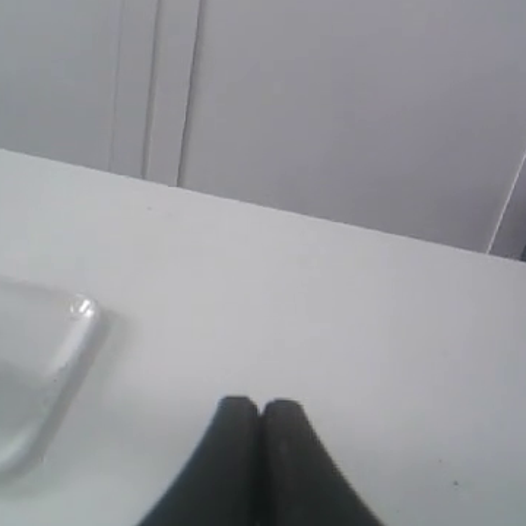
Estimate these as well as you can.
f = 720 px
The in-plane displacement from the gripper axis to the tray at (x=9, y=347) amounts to 17.0 cm to the left and 16.1 cm down.
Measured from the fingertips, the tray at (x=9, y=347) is 42.3 cm away.
